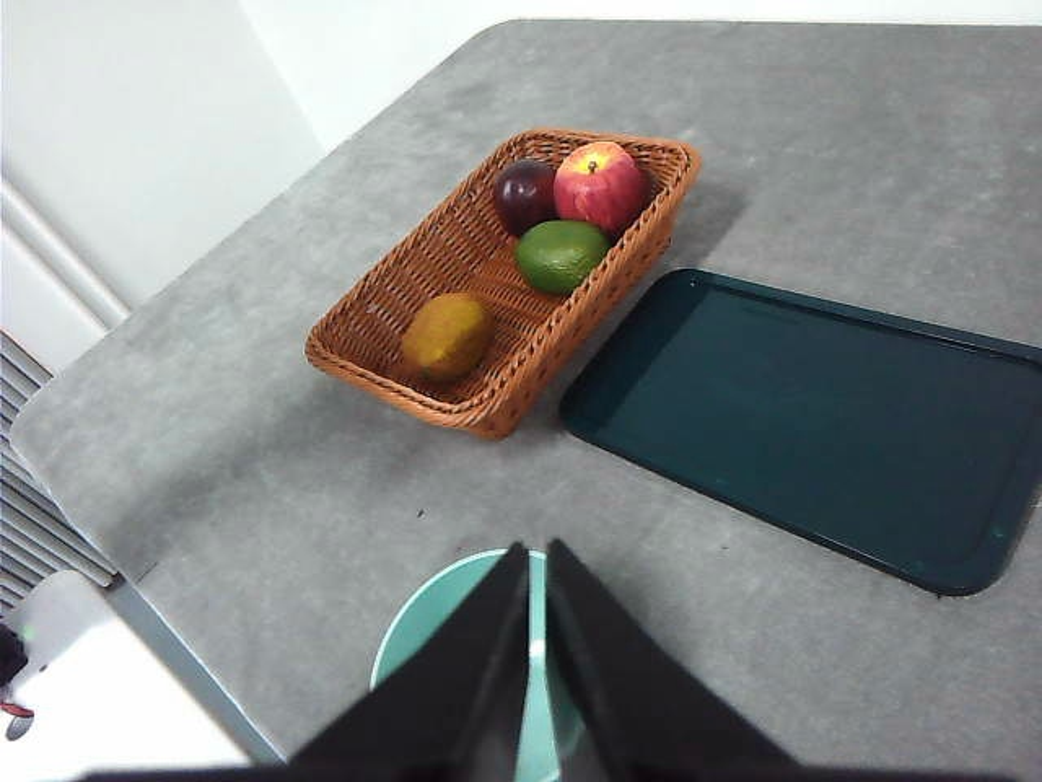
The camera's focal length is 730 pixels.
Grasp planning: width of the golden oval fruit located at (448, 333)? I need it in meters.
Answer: That'd be about 0.056 m.
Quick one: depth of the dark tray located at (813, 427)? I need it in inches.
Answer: Looks like 16.9 in.
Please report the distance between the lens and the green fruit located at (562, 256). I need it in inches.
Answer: It's 20.5 in away.
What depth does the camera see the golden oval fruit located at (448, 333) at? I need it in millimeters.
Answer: The depth is 510 mm.
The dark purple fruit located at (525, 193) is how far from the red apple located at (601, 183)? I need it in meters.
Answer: I get 0.068 m.
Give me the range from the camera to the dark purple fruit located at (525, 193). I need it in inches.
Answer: About 22.6 in from the camera.
